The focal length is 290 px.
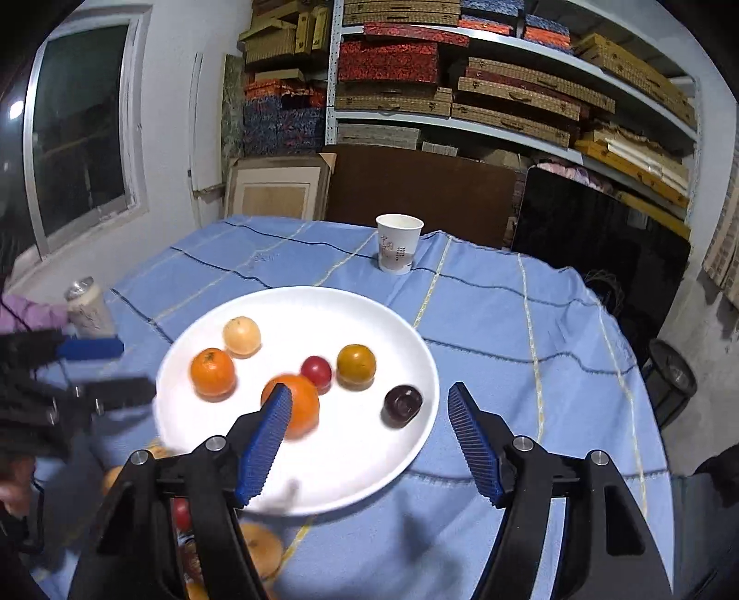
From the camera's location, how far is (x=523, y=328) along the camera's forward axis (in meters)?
0.357

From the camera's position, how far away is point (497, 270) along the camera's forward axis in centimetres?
48.5

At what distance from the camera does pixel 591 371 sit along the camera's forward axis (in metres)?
0.282

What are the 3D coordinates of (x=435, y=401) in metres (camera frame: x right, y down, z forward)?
(0.051, 0.069, 0.215)

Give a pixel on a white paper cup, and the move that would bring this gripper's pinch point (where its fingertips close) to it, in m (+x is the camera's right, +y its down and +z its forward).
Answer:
(398, 243), offset (0.040, -0.143, 0.288)

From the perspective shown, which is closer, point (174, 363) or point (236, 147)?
point (174, 363)

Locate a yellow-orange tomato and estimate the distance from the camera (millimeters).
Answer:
(356, 365), 244 millimeters

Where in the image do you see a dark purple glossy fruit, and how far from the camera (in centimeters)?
(403, 404), 21.5 centimeters

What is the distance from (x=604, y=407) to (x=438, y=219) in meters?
1.086

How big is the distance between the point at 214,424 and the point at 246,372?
2.59 inches

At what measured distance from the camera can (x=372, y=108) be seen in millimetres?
1021

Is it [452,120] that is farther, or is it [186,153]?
[186,153]

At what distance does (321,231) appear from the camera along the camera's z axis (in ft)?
1.876

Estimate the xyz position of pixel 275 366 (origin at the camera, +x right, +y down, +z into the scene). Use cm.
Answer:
(-9.7, 5.2, 27.1)

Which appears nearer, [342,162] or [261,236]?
[261,236]

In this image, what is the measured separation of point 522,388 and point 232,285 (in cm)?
41.2

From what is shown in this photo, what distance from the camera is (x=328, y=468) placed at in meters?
0.191

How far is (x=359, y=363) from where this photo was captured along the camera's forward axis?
24.4cm

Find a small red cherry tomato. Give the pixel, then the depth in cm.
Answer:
(317, 372), 24.1 cm

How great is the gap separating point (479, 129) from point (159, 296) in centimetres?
123.8

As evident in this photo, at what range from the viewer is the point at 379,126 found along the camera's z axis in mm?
1100
